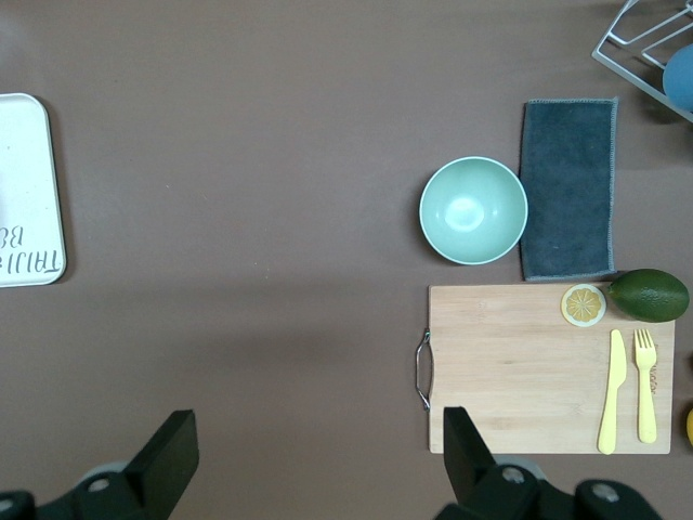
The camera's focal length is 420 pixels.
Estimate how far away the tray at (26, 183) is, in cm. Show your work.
Actual size ≈ 26.4 cm
Edge pixels: (33, 96), (33, 285)
Apparent size = 285 - 96 = 189 px
Distance = focal length · actual size / apparent size = 420 · 26.4 / 189 = 58.7 cm
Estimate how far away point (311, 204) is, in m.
0.58
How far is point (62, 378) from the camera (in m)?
0.61
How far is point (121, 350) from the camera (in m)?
0.60
